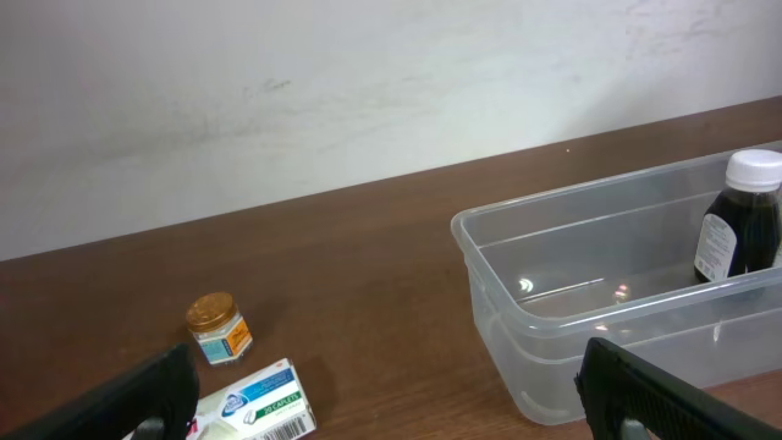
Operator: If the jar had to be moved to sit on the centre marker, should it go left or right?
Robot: right
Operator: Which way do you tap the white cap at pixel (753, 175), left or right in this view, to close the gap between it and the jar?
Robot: left
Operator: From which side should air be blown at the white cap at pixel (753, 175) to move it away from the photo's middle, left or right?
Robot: left
